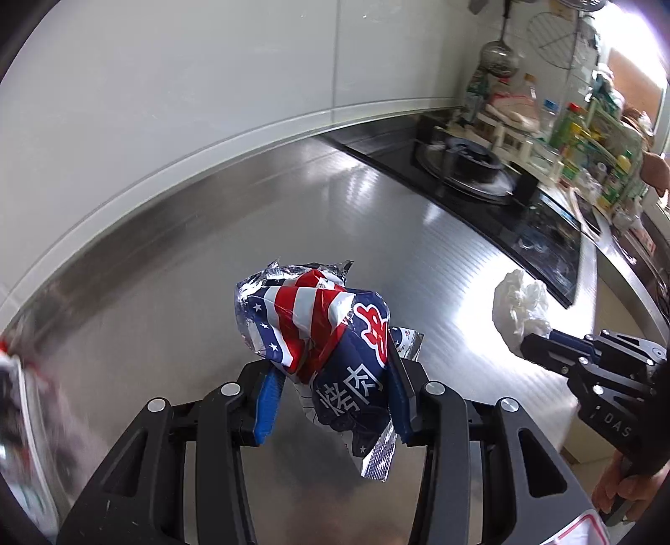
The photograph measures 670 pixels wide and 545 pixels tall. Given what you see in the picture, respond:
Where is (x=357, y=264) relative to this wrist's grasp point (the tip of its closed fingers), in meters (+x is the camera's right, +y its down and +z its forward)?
(0.025, -0.047, 0.140)

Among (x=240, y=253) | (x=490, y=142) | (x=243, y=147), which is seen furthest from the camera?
(x=490, y=142)

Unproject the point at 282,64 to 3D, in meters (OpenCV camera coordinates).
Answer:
(-0.070, -0.288, 0.259)

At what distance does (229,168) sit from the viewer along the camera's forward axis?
12.25 inches

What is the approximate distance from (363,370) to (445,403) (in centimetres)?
3.1

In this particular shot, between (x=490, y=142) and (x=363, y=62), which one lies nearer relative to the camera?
(x=363, y=62)

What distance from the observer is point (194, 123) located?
24.2 cm

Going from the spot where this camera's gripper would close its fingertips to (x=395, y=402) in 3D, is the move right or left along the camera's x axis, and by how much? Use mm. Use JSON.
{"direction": "right", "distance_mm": 21}

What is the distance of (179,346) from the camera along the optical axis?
0.202m

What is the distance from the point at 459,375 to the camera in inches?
7.83

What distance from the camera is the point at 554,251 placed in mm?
300

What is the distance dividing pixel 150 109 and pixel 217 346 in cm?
27.1

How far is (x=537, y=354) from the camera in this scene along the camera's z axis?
120mm

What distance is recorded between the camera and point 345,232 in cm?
30.0

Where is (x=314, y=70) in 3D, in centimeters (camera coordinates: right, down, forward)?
(-2.8, -30.8, 29.5)

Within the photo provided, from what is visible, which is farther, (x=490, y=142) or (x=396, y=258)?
(x=490, y=142)

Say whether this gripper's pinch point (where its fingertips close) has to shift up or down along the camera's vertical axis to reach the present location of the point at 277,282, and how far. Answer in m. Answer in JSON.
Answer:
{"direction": "up", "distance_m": 0.032}

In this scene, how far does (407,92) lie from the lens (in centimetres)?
45.1

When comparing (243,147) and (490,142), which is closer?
(243,147)

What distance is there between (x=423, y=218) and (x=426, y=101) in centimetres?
42.7

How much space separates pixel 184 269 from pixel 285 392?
17.8 cm

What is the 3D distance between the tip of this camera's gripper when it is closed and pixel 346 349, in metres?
0.046

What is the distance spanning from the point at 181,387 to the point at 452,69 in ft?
2.844

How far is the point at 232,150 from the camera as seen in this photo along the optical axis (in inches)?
12.06

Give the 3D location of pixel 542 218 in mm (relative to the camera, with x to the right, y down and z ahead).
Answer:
(385, -105, 349)

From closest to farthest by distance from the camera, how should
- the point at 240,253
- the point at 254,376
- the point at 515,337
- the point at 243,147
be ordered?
the point at 254,376 < the point at 515,337 < the point at 240,253 < the point at 243,147
